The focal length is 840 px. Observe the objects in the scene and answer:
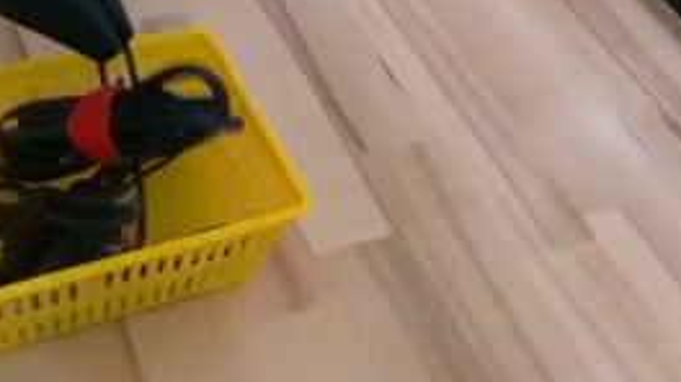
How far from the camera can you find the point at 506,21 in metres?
0.526

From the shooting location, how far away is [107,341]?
13.08 inches

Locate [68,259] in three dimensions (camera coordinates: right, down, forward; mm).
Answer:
(-107, 26, 317)

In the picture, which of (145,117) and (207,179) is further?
(207,179)

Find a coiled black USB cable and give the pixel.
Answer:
(156,107)

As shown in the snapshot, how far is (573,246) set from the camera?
420 mm

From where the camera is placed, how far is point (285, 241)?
1.268 ft

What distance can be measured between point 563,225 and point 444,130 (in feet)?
0.255

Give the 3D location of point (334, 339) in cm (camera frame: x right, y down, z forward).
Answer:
(-0.3, 6.4, 35.7)

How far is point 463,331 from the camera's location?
14.74 inches

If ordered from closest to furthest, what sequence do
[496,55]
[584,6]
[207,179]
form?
1. [207,179]
2. [496,55]
3. [584,6]

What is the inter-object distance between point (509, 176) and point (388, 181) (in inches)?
2.52

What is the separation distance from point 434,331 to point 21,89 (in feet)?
0.674

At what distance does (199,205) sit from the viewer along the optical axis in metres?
0.384

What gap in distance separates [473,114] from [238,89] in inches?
6.14

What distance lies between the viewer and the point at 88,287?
0.974 feet

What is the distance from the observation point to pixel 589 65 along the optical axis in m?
0.513
